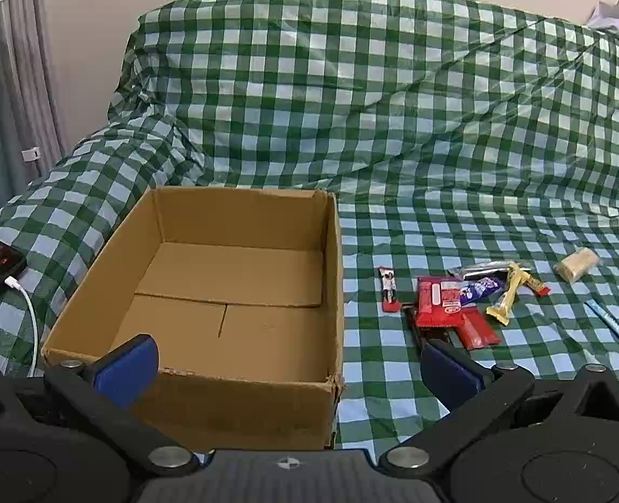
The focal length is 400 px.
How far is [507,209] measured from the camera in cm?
79.8

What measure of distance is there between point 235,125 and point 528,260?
638mm

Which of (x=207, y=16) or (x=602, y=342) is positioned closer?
(x=602, y=342)

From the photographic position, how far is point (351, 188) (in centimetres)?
82.3

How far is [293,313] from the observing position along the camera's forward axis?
523mm

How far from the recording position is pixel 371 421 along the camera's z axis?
41.3 centimetres

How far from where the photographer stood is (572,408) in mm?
67

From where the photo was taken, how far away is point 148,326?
1.597ft

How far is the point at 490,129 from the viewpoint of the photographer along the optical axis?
0.782 metres

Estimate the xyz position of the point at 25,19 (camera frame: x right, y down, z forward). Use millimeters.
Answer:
(-754, -623, 744)

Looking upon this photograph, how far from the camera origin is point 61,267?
1.381 ft

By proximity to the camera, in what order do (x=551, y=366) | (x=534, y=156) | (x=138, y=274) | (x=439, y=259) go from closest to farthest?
(x=551, y=366), (x=138, y=274), (x=439, y=259), (x=534, y=156)

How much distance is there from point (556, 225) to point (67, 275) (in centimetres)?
89.8

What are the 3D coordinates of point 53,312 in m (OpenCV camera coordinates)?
(-0.291, 0.071, 0.389)

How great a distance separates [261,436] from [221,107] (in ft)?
2.188

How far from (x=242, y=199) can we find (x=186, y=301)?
173 millimetres

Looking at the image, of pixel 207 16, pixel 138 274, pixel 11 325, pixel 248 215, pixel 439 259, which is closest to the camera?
pixel 11 325

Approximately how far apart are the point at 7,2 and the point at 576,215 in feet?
4.502

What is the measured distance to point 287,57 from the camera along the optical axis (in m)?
0.762

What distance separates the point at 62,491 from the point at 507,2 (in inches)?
44.52

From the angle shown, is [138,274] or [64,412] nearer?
[64,412]

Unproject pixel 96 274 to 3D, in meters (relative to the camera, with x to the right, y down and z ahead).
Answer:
(-0.248, 0.027, 0.426)

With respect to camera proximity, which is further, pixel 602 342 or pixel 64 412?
pixel 602 342
